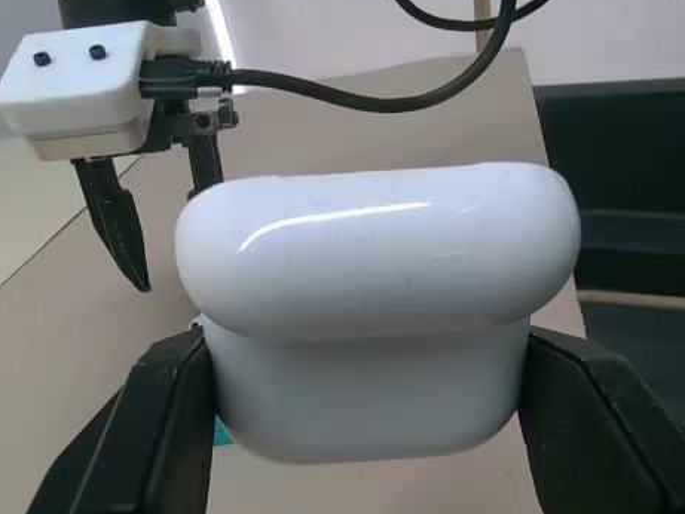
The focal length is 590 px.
Is the breadth of the white case smaller than 3 inches?
A: No B: Yes
B: Yes
What's the distance to the white case from the camera position?
A: 2.8 inches B: 4.5 inches
A: 2.8 inches
